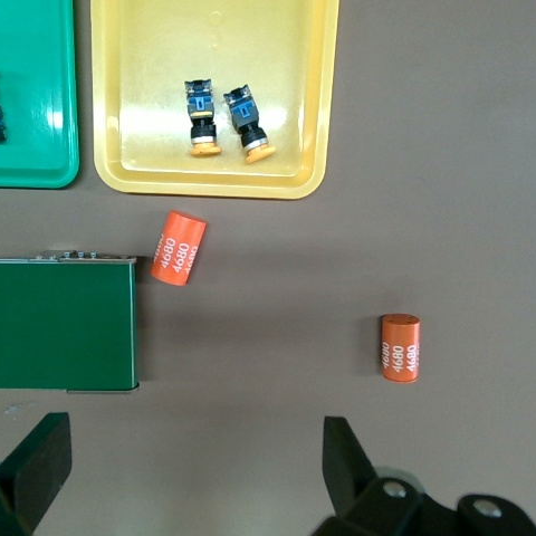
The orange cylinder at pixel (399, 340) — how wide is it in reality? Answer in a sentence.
The orange cylinder at pixel (399, 340) has a width of 0.046 metres.

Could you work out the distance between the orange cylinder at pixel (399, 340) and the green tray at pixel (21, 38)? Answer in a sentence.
As the crow flies, the orange cylinder at pixel (399, 340) to the green tray at pixel (21, 38) is 0.571 metres.

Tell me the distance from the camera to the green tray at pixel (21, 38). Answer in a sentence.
Along the camera's viewing axis, the green tray at pixel (21, 38) is 0.483 metres out.

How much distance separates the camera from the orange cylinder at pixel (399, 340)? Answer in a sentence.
The depth of the orange cylinder at pixel (399, 340) is 0.542 metres.

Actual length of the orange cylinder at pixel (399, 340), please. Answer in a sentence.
The actual length of the orange cylinder at pixel (399, 340) is close to 0.087 metres.

